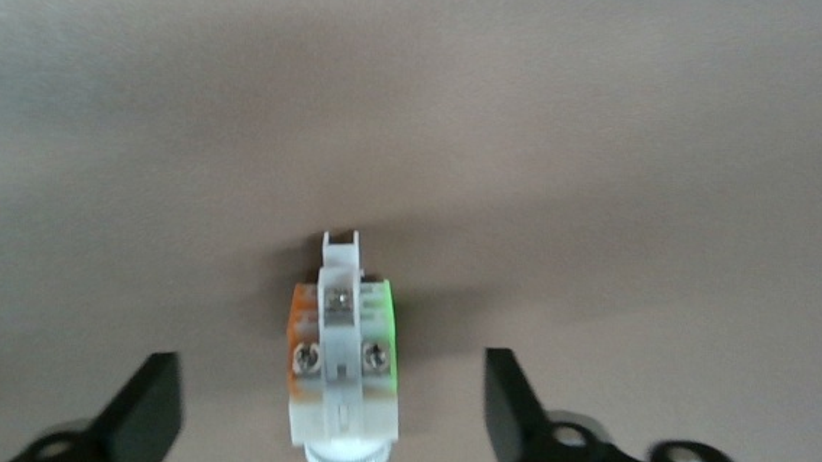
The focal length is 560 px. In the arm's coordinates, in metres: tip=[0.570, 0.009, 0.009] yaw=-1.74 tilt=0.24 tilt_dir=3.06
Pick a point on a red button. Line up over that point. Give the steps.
Red button: at (340, 358)
Where the gripper would land: (335, 367)
Error right in the picture ~ 0.002 m
Error up in the picture ~ 0.013 m
Picture right, in the arm's axes = (cos(yaw), sin(yaw)) = (cos(-1.74), sin(-1.74)) = (-0.168, -0.986)
Picture up, in the arm's axes = (-sin(yaw), cos(yaw)) = (0.986, -0.168)
Move = error right * picture right + error up * picture up = 0.002 * (-0.168, -0.986) + 0.013 * (0.986, -0.168) = (0.012, -0.004) m
Target = tip + move = (0.570, 0.009) + (0.012, -0.004) = (0.582, 0.005) m
Length of the move = sqrt(0.012**2 + (-0.004)**2) = 0.013 m
Lined up before moving (within 0.02 m)? 0.013 < 0.02, so yes
